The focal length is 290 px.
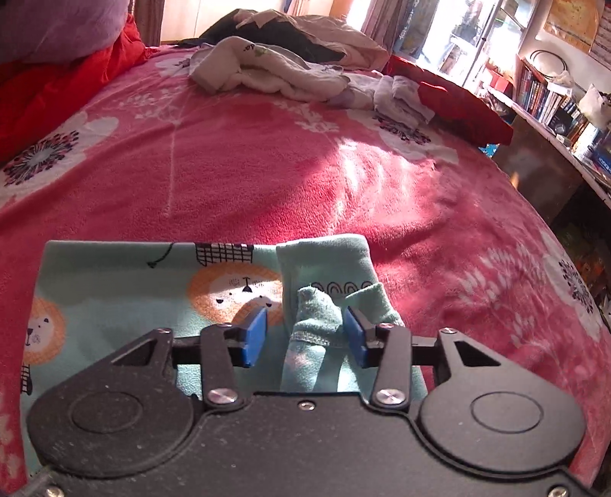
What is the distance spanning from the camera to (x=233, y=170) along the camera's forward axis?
10.53 inches

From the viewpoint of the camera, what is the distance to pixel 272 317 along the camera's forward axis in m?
0.17

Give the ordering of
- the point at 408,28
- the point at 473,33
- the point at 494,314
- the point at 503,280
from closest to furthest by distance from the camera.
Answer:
the point at 494,314 < the point at 503,280 < the point at 473,33 < the point at 408,28

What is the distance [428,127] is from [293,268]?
0.51 m

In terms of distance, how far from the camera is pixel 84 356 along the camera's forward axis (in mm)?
121

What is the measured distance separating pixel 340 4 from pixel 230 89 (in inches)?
122.65

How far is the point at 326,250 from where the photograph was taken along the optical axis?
0.18 meters

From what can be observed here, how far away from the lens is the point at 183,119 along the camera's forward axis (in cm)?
31.9

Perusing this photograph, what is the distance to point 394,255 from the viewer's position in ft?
0.81

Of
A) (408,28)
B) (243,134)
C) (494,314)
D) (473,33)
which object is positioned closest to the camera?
(494,314)

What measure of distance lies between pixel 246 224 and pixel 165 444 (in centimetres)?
19.4

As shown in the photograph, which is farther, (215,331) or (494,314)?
(494,314)

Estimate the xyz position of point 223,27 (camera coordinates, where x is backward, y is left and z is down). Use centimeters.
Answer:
(-67.5, 26.3, -69.4)

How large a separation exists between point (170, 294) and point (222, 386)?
4.76 inches

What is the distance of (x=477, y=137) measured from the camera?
0.56 meters

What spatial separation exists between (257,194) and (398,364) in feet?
0.67

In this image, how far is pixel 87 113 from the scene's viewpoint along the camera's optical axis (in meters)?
0.31

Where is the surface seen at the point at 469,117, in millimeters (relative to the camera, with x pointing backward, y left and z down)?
(-527, -372, -297)

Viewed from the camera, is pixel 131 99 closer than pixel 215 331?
No

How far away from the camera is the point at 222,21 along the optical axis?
0.69 metres

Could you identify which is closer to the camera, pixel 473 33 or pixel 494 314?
pixel 494 314

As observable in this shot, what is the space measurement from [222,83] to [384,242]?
1.190 feet

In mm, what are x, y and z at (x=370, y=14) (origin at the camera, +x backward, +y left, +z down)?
(-1451, -444, -1611)
